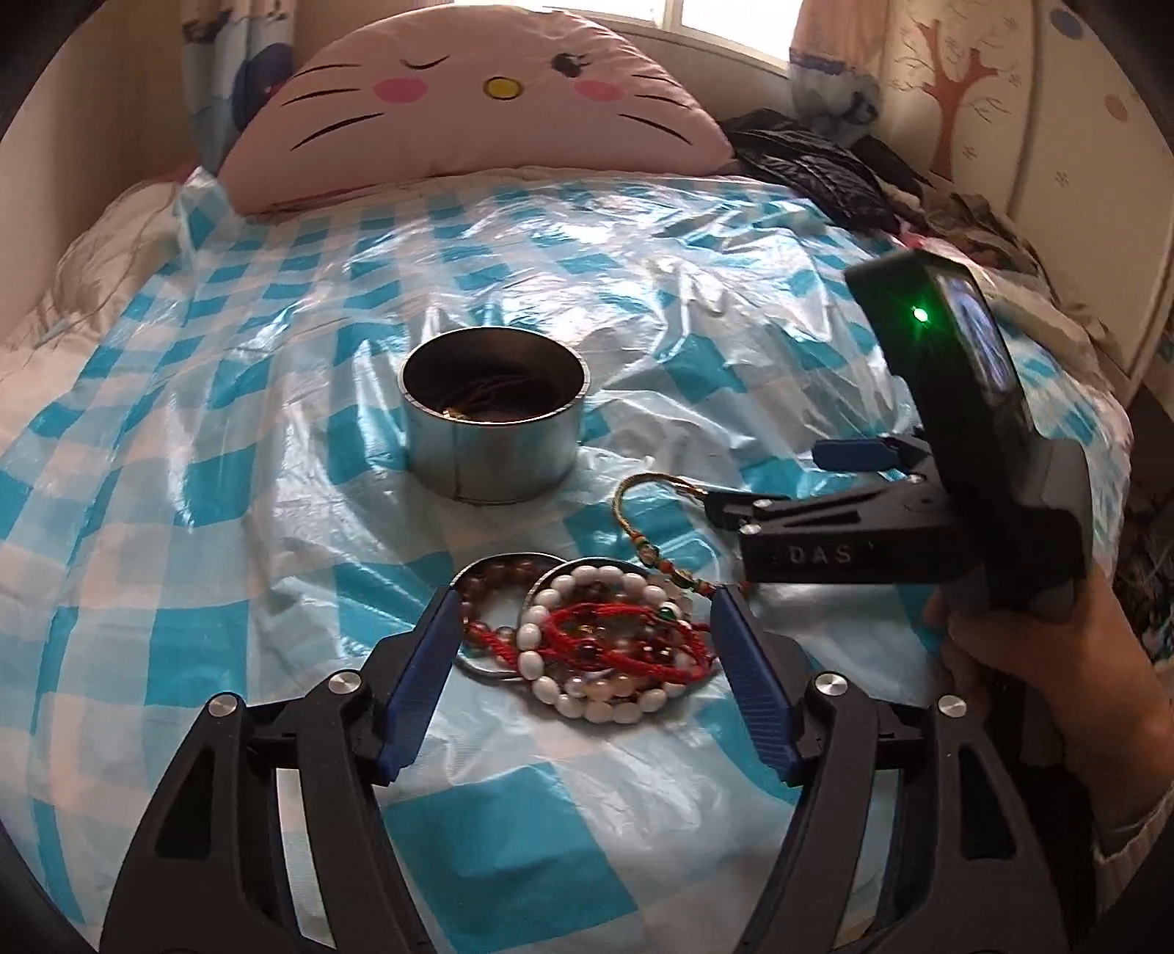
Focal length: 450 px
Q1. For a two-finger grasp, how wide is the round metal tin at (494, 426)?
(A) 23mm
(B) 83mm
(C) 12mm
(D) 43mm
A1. B

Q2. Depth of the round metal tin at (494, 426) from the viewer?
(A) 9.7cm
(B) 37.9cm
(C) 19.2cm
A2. C

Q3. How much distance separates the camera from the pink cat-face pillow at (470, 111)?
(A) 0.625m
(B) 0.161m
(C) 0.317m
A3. A

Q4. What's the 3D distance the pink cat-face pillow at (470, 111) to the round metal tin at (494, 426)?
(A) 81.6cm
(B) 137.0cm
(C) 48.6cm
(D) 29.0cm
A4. A

